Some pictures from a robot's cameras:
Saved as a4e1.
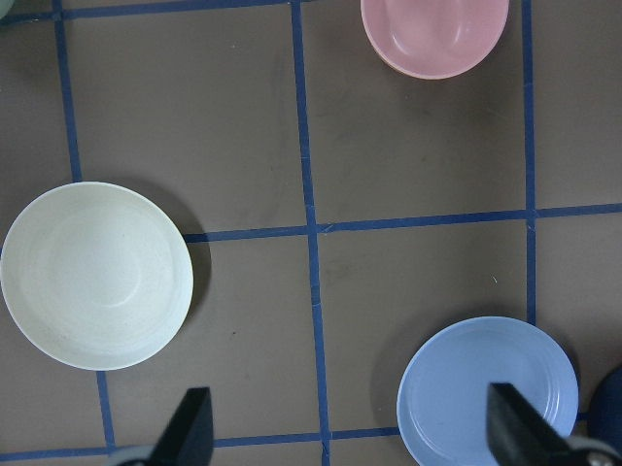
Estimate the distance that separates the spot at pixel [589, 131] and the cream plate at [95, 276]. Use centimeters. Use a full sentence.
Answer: The spot at pixel [589, 131] and the cream plate at [95, 276] are 55.6 centimeters apart.
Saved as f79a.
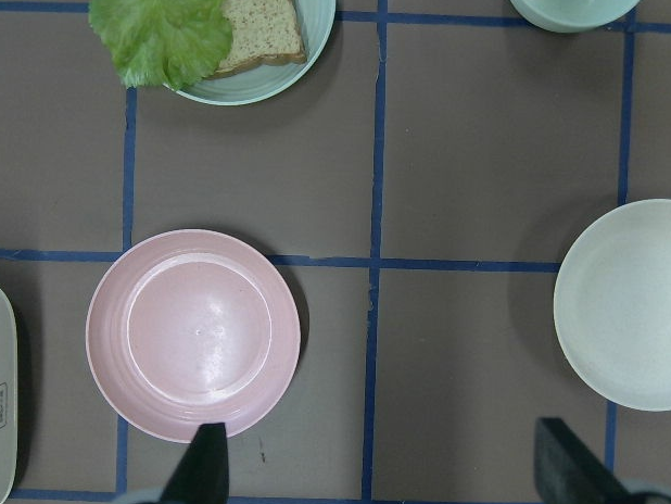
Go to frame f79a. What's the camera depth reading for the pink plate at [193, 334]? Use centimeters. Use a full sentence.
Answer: The range from the camera to the pink plate at [193, 334] is 49.4 centimeters.
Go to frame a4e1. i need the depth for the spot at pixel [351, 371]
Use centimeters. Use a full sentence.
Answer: The distance from the camera to the spot at pixel [351, 371] comes out to 50.9 centimeters.
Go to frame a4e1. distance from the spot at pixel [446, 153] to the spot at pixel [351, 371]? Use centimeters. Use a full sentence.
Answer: Between the spot at pixel [446, 153] and the spot at pixel [351, 371], the distance is 26.3 centimeters.
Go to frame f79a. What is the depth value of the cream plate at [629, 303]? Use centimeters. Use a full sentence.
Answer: The camera is separated from the cream plate at [629, 303] by 49.1 centimeters.
